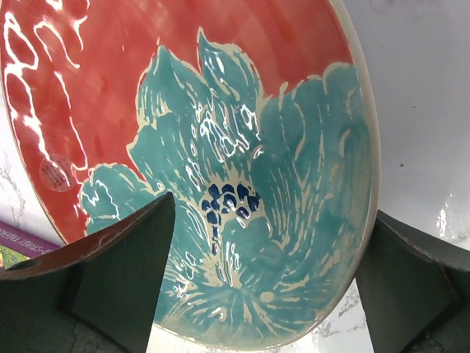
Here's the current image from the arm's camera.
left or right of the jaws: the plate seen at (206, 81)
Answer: The answer is left.
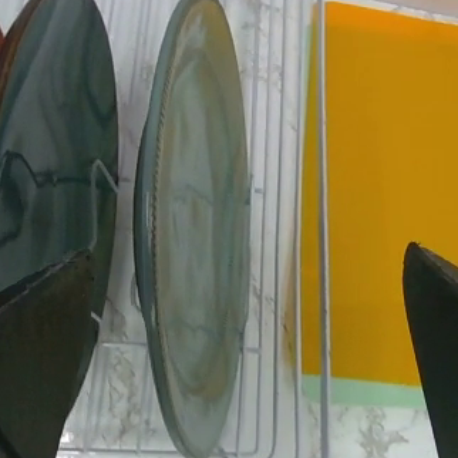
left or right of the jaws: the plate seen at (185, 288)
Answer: The answer is left.
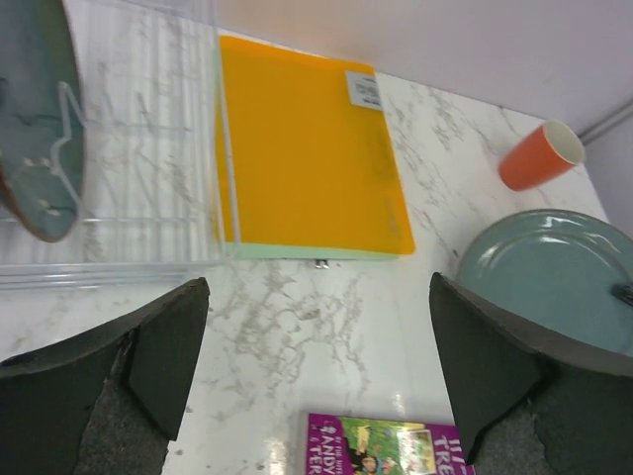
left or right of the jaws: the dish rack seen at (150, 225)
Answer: The answer is left.
